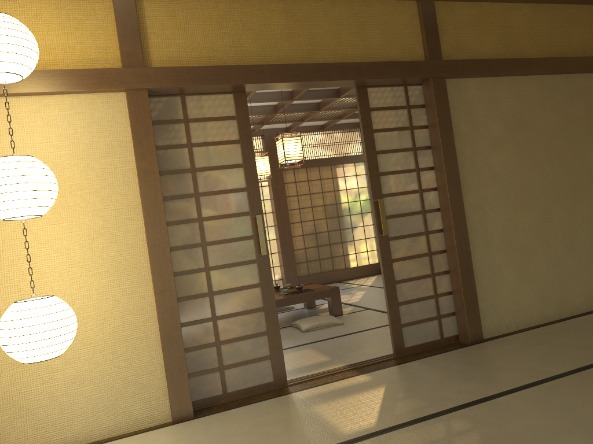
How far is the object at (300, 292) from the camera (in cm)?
636.7
